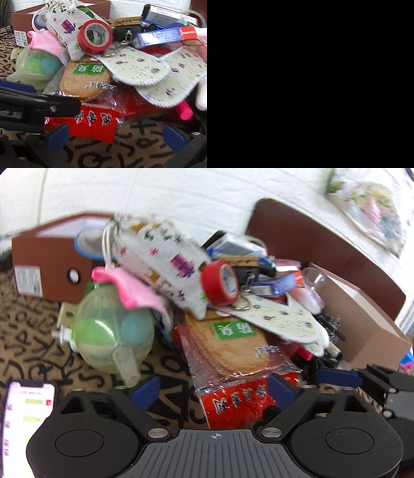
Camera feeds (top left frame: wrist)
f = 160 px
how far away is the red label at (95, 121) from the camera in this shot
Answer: Roughly 17cm from the viewpoint.
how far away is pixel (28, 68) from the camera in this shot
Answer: Roughly 24cm from the viewpoint.
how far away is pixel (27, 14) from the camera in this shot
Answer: Roughly 37cm from the viewpoint.
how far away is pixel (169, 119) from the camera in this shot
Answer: Roughly 23cm from the viewpoint.
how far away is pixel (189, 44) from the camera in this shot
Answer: Roughly 23cm from the viewpoint.
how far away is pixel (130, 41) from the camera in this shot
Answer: Roughly 23cm from the viewpoint.
